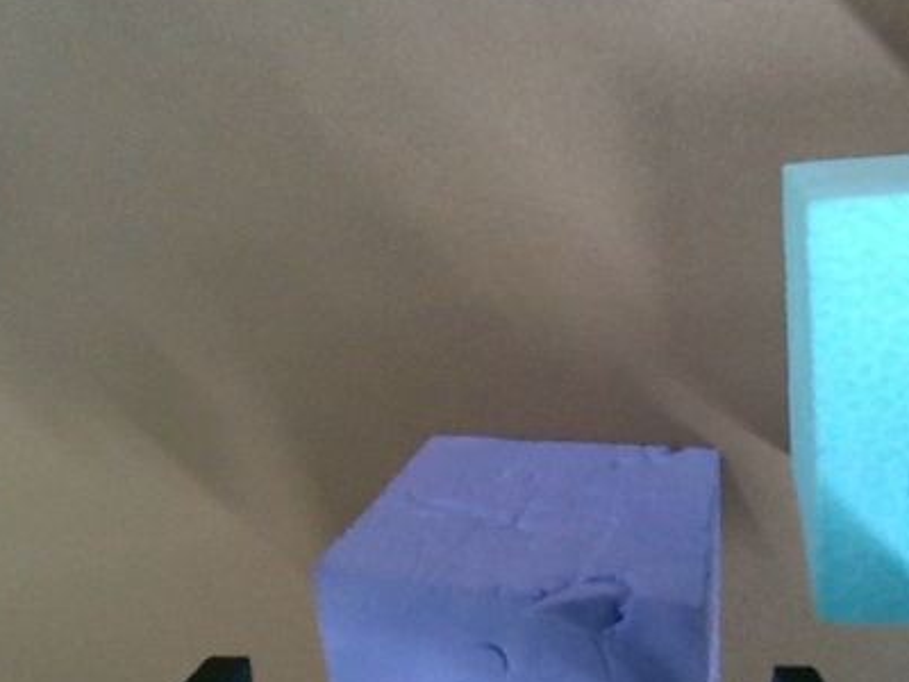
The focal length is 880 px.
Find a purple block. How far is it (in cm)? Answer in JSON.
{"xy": [539, 667], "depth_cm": 13.5}
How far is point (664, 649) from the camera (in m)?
0.13
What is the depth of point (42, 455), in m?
0.21
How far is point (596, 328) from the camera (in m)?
0.18
